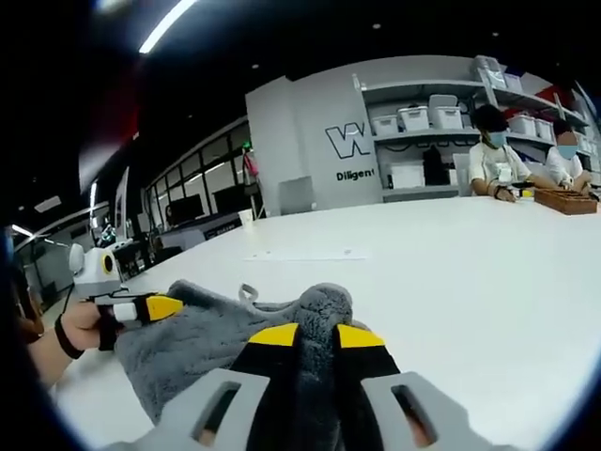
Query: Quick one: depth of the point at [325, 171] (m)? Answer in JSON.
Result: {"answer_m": 2.61}
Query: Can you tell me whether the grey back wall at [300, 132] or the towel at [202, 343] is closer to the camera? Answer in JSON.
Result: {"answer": "towel"}
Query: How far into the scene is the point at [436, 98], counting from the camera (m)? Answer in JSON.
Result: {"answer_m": 1.33}
